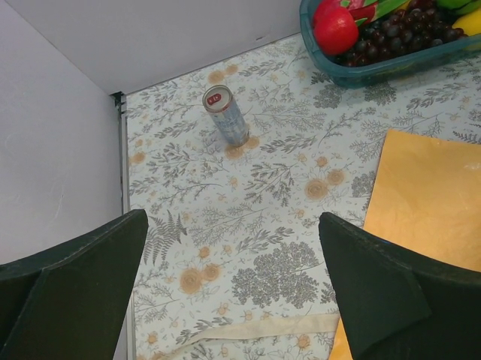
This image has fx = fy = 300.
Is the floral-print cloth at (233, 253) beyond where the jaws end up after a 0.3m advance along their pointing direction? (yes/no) No.
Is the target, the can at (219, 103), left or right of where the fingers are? left
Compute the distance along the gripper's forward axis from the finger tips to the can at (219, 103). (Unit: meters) 0.333
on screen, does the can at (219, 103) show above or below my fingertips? Above.
